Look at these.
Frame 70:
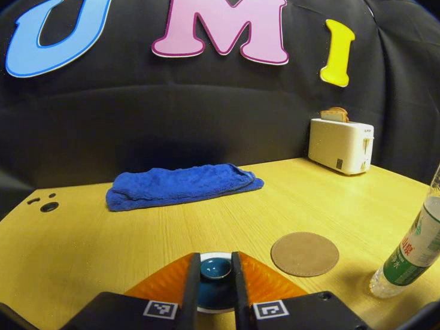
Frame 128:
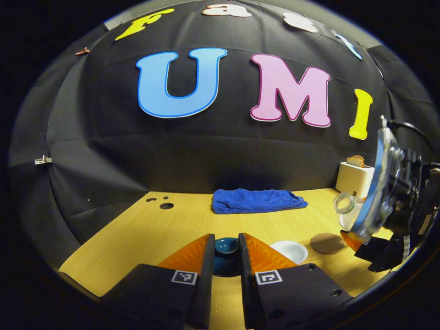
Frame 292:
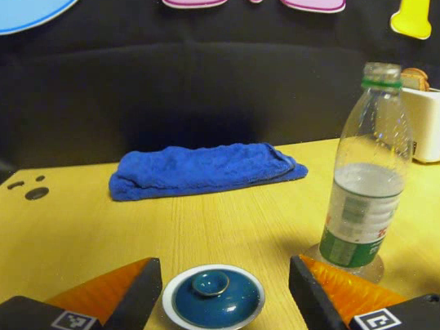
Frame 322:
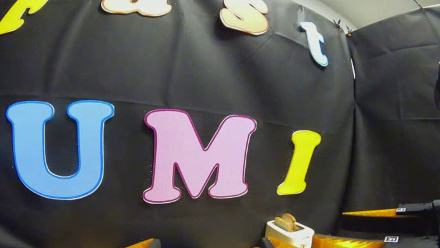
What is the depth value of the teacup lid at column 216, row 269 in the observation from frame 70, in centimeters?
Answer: 12.1 centimetres
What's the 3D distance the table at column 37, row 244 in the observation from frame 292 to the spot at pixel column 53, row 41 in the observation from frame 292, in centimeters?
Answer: 38.7 centimetres
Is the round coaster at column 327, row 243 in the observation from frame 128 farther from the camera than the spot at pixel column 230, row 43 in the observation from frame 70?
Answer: No
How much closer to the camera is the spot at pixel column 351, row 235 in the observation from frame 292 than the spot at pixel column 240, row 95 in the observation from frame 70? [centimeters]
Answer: 28.4 centimetres
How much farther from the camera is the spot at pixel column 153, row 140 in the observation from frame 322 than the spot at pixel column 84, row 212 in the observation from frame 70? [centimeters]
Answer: 24.2 centimetres
